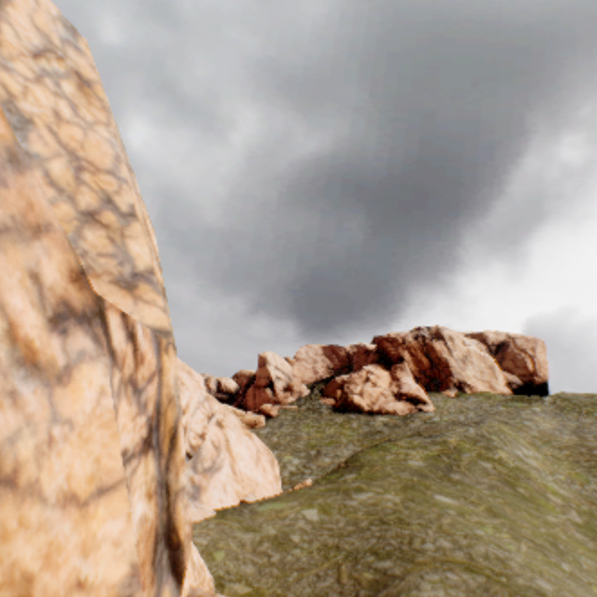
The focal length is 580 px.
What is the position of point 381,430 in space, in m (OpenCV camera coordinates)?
(9.46, 15.05, 64.61)

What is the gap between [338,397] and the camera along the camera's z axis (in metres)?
76.1

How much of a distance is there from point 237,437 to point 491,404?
49796 millimetres

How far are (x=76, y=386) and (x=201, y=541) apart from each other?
17472 mm

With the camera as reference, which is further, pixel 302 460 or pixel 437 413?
pixel 437 413

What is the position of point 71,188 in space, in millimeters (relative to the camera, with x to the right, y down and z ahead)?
(-2886, -1382, 7497)

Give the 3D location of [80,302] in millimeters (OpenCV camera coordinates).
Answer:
(-1887, 44, 5064)

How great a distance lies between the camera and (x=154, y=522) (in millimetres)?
6870

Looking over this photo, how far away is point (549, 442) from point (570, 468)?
1120 centimetres

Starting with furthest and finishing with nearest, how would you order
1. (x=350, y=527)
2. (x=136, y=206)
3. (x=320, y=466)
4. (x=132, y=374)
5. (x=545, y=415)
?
1. (x=545, y=415)
2. (x=320, y=466)
3. (x=350, y=527)
4. (x=136, y=206)
5. (x=132, y=374)

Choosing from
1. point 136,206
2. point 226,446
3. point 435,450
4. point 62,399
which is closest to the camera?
point 62,399

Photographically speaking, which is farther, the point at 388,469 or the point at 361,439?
the point at 361,439

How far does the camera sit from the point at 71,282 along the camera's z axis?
16.3ft

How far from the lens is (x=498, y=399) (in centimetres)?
7447

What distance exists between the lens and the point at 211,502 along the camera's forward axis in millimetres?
26418

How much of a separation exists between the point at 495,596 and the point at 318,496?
11.5m

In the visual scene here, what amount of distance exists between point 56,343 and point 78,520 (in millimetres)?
1410

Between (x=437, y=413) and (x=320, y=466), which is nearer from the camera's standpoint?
(x=320, y=466)

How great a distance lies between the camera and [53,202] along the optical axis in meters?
7.13

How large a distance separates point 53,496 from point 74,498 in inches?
11.6

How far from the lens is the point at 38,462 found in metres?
4.18

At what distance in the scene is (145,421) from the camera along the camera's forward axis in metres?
6.60

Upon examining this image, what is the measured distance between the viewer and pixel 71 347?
4.82 metres
